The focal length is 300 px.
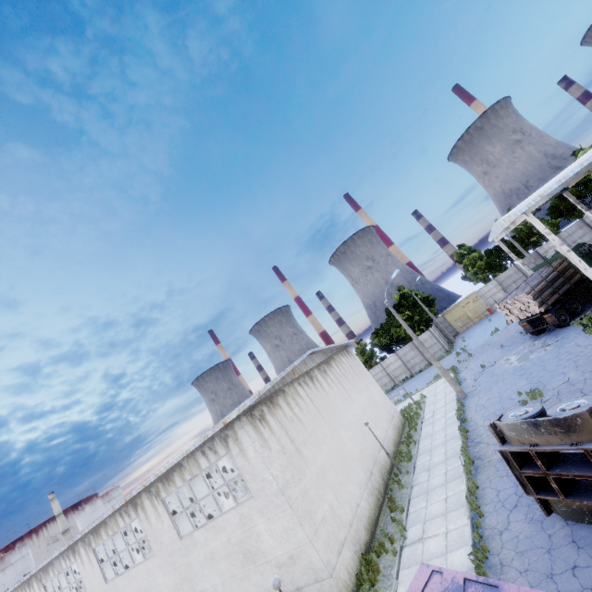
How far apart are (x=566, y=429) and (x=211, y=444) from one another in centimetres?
1256

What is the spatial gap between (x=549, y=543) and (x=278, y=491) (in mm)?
8539

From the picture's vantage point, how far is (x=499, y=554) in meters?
8.92

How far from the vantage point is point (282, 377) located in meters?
16.7

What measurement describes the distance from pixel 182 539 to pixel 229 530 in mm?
3285

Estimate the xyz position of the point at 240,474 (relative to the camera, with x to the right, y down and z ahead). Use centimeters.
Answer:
(-233, 755, 1255)

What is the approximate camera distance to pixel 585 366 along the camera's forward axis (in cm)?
1491

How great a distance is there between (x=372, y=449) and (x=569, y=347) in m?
13.4

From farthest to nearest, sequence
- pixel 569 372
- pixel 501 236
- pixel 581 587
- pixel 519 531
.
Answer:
pixel 501 236 > pixel 569 372 > pixel 519 531 > pixel 581 587

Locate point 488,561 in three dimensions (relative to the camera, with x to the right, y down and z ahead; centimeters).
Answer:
(583, 802, 895)

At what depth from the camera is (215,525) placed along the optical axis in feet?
43.6

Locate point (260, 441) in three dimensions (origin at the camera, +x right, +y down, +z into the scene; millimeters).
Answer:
(-1514, 6195, 12586)

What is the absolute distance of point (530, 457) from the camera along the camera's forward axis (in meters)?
9.20

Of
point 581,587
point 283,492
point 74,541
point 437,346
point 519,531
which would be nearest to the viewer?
point 581,587

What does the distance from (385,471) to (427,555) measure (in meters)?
7.40

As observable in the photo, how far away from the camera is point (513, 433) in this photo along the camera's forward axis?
8992 millimetres

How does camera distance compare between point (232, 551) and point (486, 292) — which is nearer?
point (232, 551)

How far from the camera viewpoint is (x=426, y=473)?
51.5 ft

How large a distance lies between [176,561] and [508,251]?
3744cm

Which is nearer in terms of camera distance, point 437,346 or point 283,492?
point 283,492

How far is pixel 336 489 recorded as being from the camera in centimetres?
1395

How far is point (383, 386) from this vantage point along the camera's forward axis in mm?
42312

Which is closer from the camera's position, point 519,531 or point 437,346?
point 519,531
